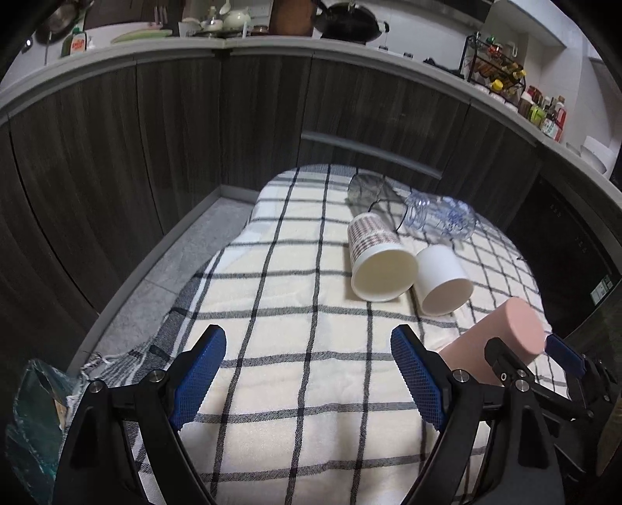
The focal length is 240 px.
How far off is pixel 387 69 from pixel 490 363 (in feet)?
2.937

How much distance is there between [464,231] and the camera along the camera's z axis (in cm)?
33.6

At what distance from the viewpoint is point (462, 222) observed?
0.328 m

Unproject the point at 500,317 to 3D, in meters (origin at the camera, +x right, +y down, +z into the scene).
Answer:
(0.149, 0.042, 0.138)

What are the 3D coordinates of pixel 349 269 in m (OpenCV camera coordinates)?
(0.050, 0.008, 0.287)

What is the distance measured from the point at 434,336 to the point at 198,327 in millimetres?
251

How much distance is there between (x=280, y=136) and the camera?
0.886 m

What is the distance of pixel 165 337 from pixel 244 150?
3.259 feet

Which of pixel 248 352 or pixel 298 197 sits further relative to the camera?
pixel 298 197

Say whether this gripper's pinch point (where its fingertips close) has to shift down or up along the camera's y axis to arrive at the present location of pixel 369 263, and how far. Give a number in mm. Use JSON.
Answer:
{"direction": "up", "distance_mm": 35}

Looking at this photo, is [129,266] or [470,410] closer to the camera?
[470,410]

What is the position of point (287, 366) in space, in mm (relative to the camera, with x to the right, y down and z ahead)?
(-19, 90, 195)

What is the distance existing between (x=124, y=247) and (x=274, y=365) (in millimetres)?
725

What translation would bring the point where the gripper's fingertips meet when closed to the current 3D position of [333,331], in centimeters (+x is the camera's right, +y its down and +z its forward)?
(2.5, 3.2, 9.6)

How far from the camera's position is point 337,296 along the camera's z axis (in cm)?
25.7

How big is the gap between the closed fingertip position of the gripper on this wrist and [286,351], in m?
0.088

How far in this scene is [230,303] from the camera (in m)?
0.231

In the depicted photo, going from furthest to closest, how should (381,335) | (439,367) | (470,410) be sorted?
(381,335) → (439,367) → (470,410)

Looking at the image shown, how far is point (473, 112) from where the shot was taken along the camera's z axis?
587 mm

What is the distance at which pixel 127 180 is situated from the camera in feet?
1.755

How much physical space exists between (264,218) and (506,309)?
1.021 feet

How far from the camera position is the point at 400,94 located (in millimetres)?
646

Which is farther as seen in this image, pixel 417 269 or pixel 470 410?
pixel 417 269

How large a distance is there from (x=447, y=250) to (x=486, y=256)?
0.698 feet

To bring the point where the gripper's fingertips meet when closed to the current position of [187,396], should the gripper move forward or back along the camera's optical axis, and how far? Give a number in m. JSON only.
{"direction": "back", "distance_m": 0.064}

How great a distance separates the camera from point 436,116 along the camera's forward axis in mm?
658

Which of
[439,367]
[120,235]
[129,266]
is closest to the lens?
[439,367]
